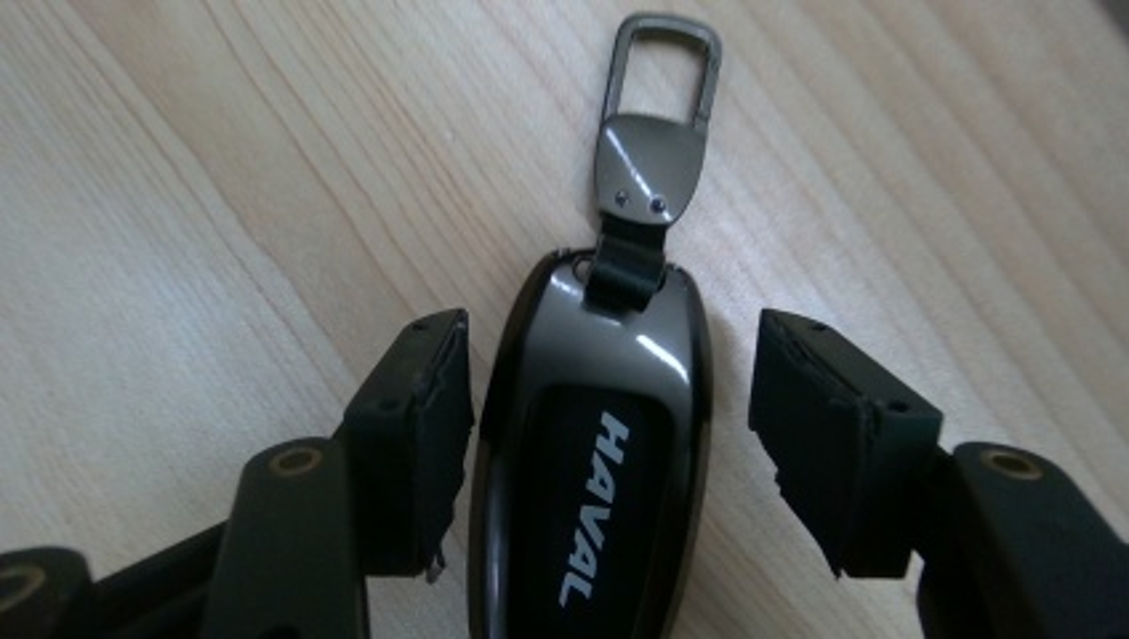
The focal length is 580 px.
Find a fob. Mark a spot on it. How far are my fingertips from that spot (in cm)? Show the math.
Where the fingertips would meet: at (609, 352), depth ≈ 11.2 cm
Fob: at (595, 432), depth ≈ 8.5 cm
Ahead = object depth - fingertip depth = 8.5 - 11.2 = -2.7 cm
Right of the fingertips ≈ -0.4 cm
Down from the fingertips ≈ 1.0 cm
Total distance = √(ahead² + right² + down²) = √((-2.7)² + (-0.4)² + 1.0²) = 2.9 cm
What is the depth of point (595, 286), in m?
0.09
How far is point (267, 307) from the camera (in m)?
0.12
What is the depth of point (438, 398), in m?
0.08
